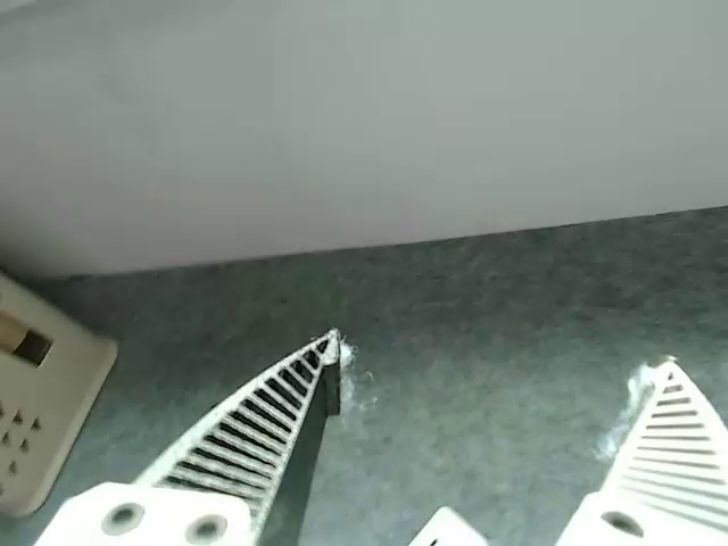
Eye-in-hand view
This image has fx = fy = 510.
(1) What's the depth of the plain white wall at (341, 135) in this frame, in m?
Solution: 0.323 m
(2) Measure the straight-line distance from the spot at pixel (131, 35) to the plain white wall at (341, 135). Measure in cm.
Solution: 12.7 cm
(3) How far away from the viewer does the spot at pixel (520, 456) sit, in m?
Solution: 0.294 m
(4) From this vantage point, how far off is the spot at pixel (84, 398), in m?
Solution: 0.397 m
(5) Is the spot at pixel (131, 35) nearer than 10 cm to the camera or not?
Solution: no
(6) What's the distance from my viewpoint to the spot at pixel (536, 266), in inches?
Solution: 14.1 in
